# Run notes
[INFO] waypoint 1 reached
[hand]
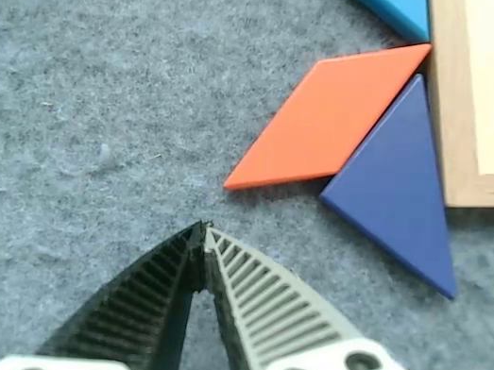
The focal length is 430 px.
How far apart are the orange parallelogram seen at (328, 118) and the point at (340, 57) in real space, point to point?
25 millimeters
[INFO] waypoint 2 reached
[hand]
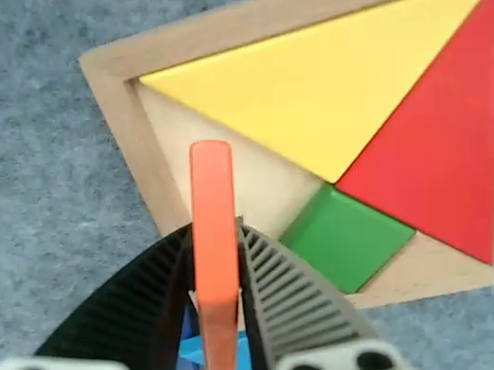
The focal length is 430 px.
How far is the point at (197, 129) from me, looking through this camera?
134 millimeters
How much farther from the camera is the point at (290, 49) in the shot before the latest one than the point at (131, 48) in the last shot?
23 millimeters
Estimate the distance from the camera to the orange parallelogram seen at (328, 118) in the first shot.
127 millimeters
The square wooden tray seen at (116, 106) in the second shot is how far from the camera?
124 millimeters
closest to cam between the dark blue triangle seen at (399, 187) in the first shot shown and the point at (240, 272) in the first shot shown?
the point at (240, 272) in the first shot shown
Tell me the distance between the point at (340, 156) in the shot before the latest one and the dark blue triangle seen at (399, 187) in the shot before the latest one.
19 millimeters
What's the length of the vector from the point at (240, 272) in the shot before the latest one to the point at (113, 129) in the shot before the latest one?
70 millimeters
